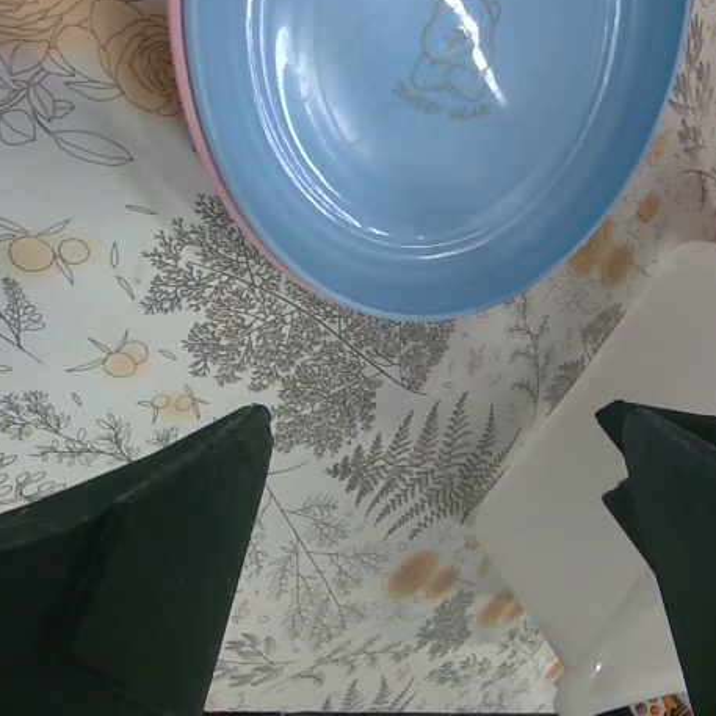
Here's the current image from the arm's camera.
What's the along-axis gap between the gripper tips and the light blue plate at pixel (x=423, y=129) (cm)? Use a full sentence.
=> The approach depth from the fingertips to the light blue plate is about 12.7 cm.
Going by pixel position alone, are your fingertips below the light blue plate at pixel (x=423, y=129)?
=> Yes.
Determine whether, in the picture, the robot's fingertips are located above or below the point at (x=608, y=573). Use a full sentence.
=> The robot's fingertips appear above the point at (x=608, y=573) in the picture.
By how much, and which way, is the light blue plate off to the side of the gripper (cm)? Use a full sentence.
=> The sideways correction needed to align the end effector with the light blue plate is 1.0 cm to the left.
